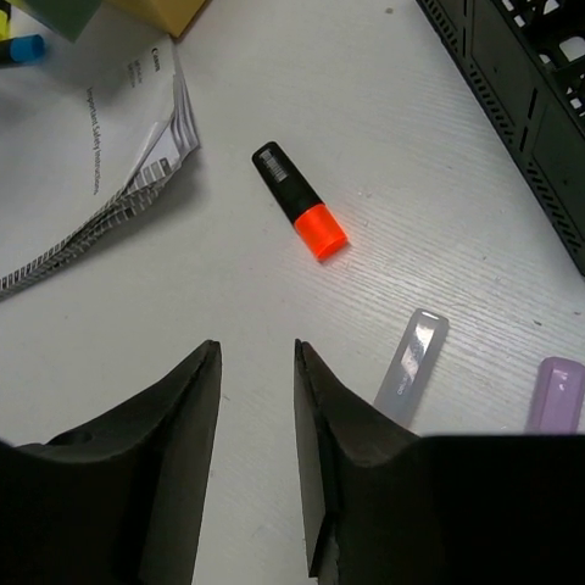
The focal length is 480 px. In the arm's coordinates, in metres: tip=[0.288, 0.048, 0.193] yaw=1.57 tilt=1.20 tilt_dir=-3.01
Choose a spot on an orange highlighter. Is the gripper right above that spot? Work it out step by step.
Orange highlighter: at (294, 194)
Spot straight below the gripper: (358, 400)
Offset right in the picture ~ -0.036 m
Offset up in the picture ~ 0.146 m
Picture right, in the arm's axes = (cos(yaw), sin(yaw)) = (cos(1.57), sin(1.57)) = (0.001, 1.000)
Picture up, in the arm's axes = (-sin(yaw), cos(yaw)) = (-1.000, 0.001)
Move = offset right * picture right + offset up * picture up = -0.036 * (0.001, 1.000) + 0.146 * (-1.000, 0.001) = (-0.146, -0.036) m
New position = tip + move = (0.288, 0.048) + (-0.146, -0.036) = (0.142, 0.012) m
Length of the move = sqrt((-0.146)**2 + (-0.036)**2) = 0.150 m
Lined up (within 0.02 m)? 0.150 >= 0.02, so no
